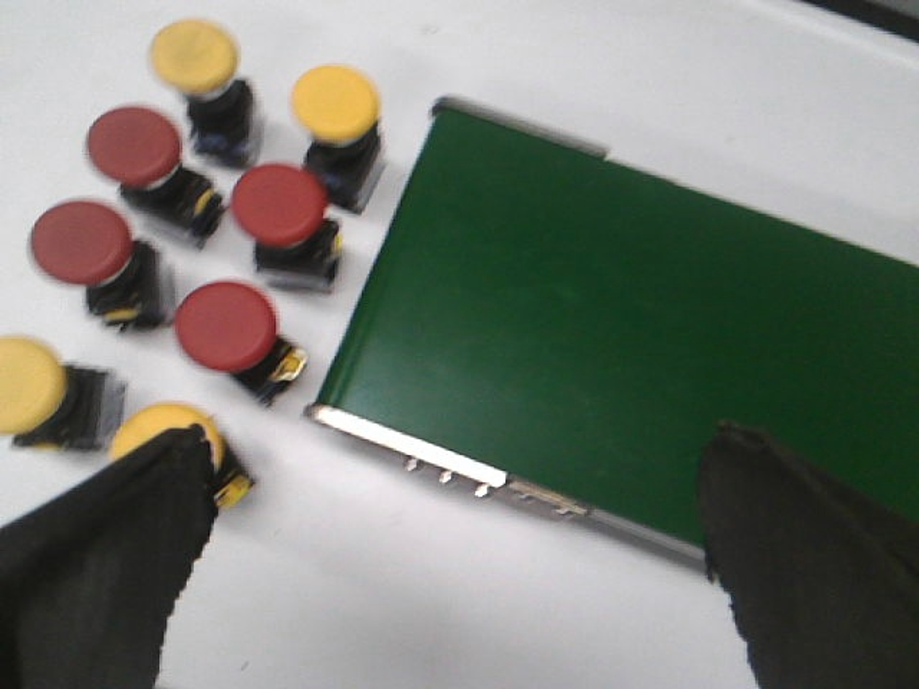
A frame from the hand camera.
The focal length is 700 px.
Question: What's the camera's distance to the big glossy red button cap at pixel (224, 322) in m?
Answer: 0.271 m.

Question: Would you say the yellow button at pixel (333, 99) is wider than 0.02 m?
Answer: Yes.

Question: narrower than 0.02 m, the big glossy red button cap at pixel (224, 322)?
Answer: No.

